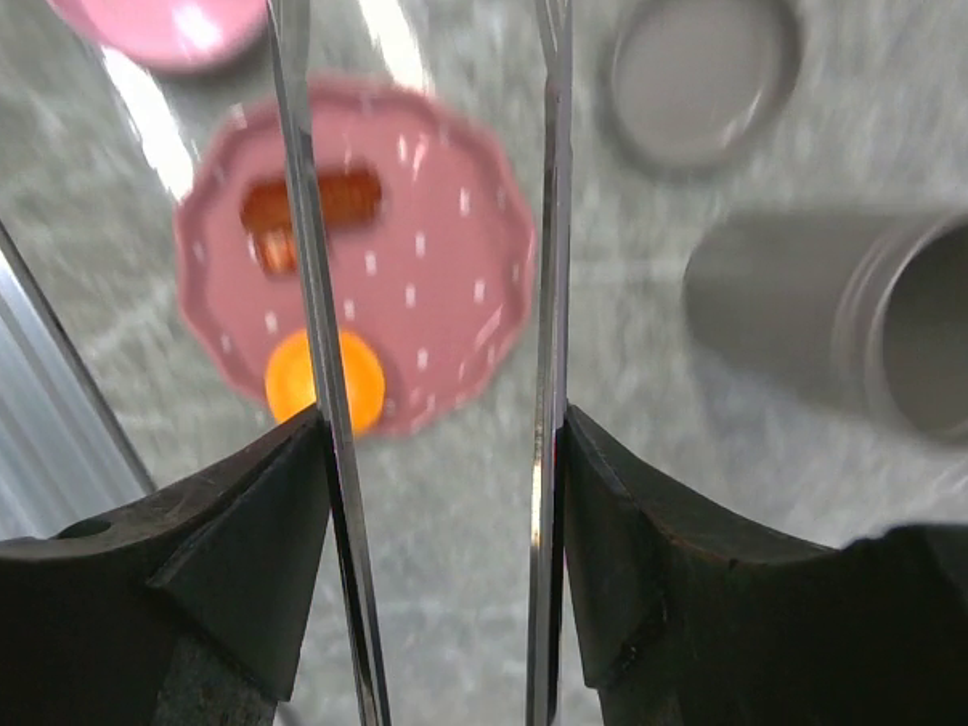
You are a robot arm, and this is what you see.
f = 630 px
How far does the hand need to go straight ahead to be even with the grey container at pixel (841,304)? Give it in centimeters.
Roughly 10 cm.
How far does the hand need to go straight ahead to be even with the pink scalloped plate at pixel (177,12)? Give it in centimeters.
Roughly 24 cm.
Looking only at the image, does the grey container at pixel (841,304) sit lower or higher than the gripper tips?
In the image, the grey container at pixel (841,304) appears higher than the gripper tips.
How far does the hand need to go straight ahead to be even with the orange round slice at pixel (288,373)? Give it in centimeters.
Roughly 12 cm.
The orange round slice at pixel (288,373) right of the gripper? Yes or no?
No.
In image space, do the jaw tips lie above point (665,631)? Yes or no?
Yes.
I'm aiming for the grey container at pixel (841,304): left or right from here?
For the grey container at pixel (841,304), it's right.
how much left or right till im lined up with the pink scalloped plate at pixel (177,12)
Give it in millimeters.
142 mm to the left, roughly.
